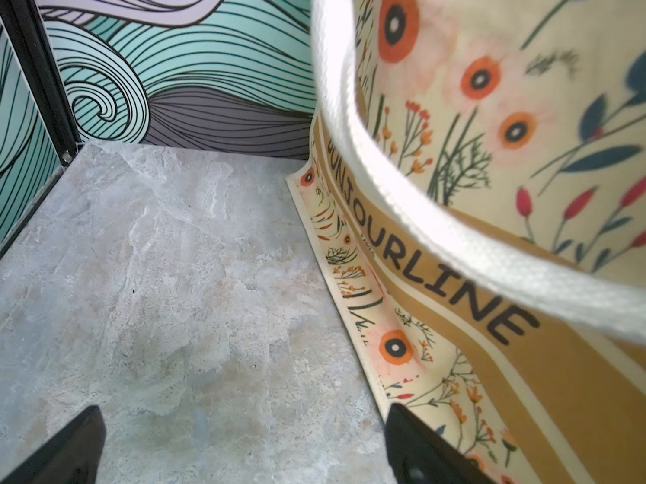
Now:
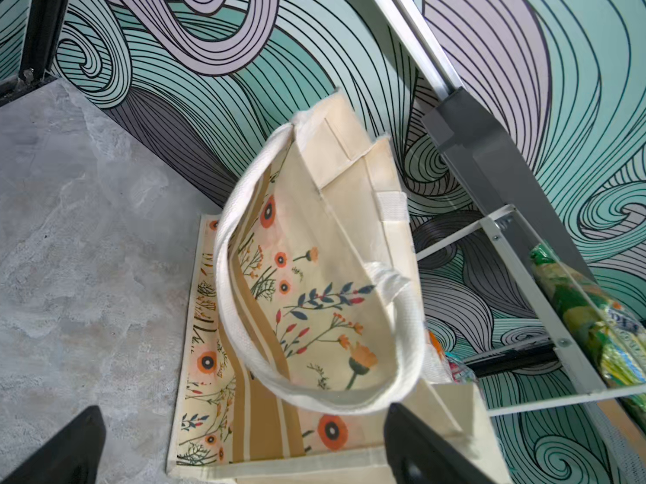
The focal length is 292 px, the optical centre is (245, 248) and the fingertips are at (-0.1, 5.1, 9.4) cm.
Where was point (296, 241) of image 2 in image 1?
[509, 3]
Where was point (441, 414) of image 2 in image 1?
out of view
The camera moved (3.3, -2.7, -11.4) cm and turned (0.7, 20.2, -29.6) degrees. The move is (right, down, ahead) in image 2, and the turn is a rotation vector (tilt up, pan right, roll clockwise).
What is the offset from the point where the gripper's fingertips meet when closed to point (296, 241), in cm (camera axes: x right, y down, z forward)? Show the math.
Match in image 1: (509, 3)
Lens distortion: small
Corrected for the turn = (509, 3) rotated by (-0.7, -20.2, 29.6) degrees = (423, 166)
Shift in x = 423 - 296 = 127 px
Pixels from centre = 423 - 245 = 178 px
Depth = (focal length · move right - pixels from centre · move ahead) / shift = (292 · 3.3 - 178 · (-11.4)) / 127 = (963.6 - (-2029.2)) / 127 = 2992.8 / 127 = 23.6 cm
Right of the camera = (x - centre x) · depth / focal length = (296 - 245) · 23.6 / 292 = 4.1 cm
Down from the camera = (y - centre y) · depth / focal length = (241 - 248) · 23.6 / 292 = -0.6 cm
From the fingertips = (right, down, depth) - fingertips = (4.1, -0.6, 23.6) - (-0.1, 5.1, 9.4) = (4.2, -5.7, 14.2) cm
Between the fingers? no
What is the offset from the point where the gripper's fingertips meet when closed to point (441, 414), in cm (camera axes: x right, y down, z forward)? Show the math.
Match in image 1: out of view, so can't triangulate
Depth by eye ≈ 16.3 cm
Right of the camera ≈ 11.1 cm
Down from the camera ≈ 8.7 cm
From the fingertips = (right, down, depth) - fingertips = (11.1, 8.7, 16.3) - (-0.1, 5.1, 9.4) = (11.2, 3.6, 6.9) cm
Between the fingers? no
